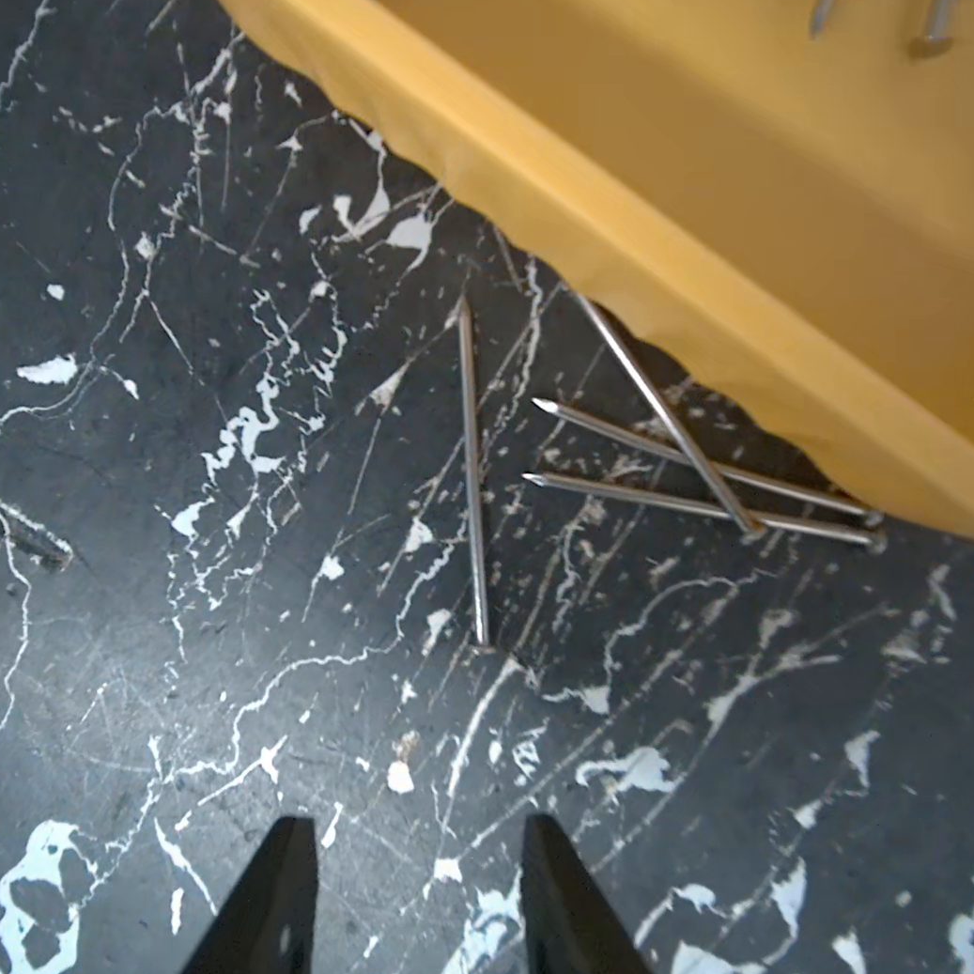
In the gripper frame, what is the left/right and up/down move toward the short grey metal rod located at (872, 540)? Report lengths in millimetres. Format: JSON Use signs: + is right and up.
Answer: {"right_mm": 96, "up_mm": 18}
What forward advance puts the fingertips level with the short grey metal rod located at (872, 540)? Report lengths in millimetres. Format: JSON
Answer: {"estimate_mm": 54}
